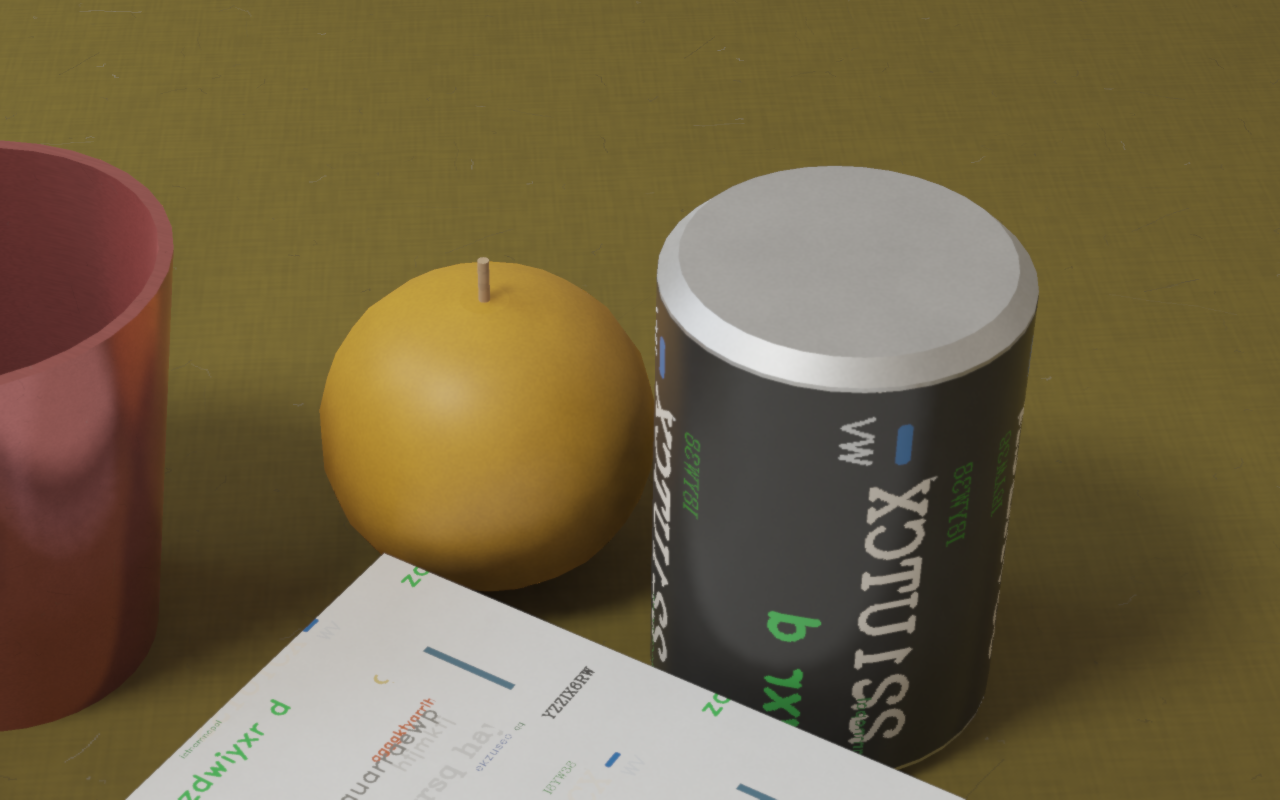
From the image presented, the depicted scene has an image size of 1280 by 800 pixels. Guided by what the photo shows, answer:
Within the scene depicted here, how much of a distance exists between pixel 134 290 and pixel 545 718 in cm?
12.8

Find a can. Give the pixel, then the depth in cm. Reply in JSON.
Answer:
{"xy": [838, 452], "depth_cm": 46.0}

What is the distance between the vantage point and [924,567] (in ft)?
1.580

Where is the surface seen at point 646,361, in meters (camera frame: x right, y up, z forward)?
(0.002, 0.010, 0.635)

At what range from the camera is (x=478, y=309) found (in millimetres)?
532

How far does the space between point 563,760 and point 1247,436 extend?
0.219m

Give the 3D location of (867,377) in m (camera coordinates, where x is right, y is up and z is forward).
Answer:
(0.042, 0.004, 0.451)

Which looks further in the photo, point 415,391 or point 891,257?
point 415,391

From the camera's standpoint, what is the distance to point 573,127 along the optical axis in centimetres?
72.6

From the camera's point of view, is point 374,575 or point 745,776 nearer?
point 745,776

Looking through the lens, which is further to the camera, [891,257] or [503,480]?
[503,480]

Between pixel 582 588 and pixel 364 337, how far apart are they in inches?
3.09

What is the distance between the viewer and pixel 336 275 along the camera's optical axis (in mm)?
664

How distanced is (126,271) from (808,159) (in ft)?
0.821

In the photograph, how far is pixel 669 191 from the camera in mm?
699

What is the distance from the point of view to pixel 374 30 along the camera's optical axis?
2.531 feet

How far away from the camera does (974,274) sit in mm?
473

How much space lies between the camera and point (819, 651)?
19.32 inches
